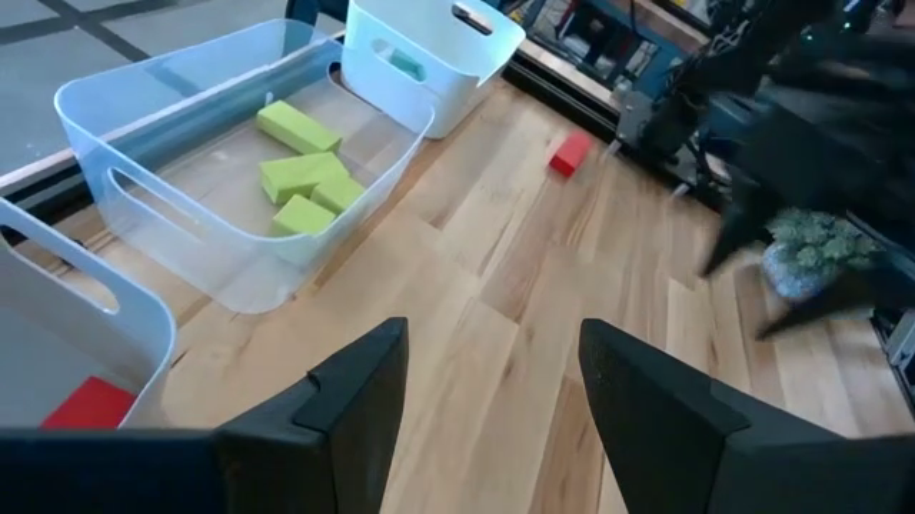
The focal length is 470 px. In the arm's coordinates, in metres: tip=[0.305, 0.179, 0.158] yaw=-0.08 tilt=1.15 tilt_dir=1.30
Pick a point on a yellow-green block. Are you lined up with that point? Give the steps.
Yellow-green block: pixel (283, 122)
Where the gripper would land, going straight down: below the picture
Error right in the picture ≈ -0.102 m
Error up in the picture ≈ 0.267 m
Picture right, in the arm's axes = (cos(yaw), sin(yaw)) = (cos(-0.08), sin(-0.08)) = (0.997, -0.080)
Picture up, in the arm's axes = (-sin(yaw), cos(yaw)) = (0.080, 0.997)
Move = error right · picture right + error up · picture up = -0.102 · (0.997, -0.080) + 0.267 · (0.080, 0.997) = (-0.080, 0.274) m
New position = tip + move = (0.305, 0.179) + (-0.080, 0.274) = (0.225, 0.453) m
Length of the move = √((-0.080)² + 0.274²) = 0.285 m
Lined up (within 0.02 m)? 0.285 ≥ 0.02, so no
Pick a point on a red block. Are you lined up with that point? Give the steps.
Red block: pixel (96, 406)
Where the gripper would land, going straight down: below the picture
Error right in the picture ≈ -0.120 m
Error up in the picture ≈ 0.030 m
Picture right, in the arm's axes = (cos(yaw), sin(yaw)) = (cos(-0.08), sin(-0.08)) = (0.997, -0.080)
Picture up, in the arm's axes = (-sin(yaw), cos(yaw)) = (0.080, 0.997)
Move = error right · picture right + error up · picture up = -0.120 · (0.997, -0.080) + 0.030 · (0.080, 0.997) = (-0.117, 0.040) m
New position = tip + move = (0.305, 0.179) + (-0.117, 0.040) = (0.188, 0.219) m
Length of the move = √((-0.117)² + 0.040²) = 0.124 m
Lined up (within 0.02 m)? 0.124 ≥ 0.02, so no
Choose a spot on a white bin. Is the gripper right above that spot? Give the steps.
White bin: pixel (72, 341)
Where the gripper would land, going straight down: below the picture
Error right in the picture ≈ -0.146 m
Error up in the picture ≈ 0.061 m
Picture right, in the arm's axes = (cos(yaw), sin(yaw)) = (cos(-0.08), sin(-0.08)) = (0.997, -0.080)
Picture up, in the arm's axes = (-sin(yaw), cos(yaw)) = (0.080, 0.997)
Move = error right · picture right + error up · picture up = -0.146 · (0.997, -0.080) + 0.061 · (0.080, 0.997) = (-0.141, 0.072) m
New position = tip + move = (0.305, 0.179) + (-0.141, 0.072) = (0.164, 0.251) m
Length of the move = √((-0.141)² + 0.072²) = 0.158 m
Lined up (within 0.02 m)? 0.158 ≥ 0.02, so no
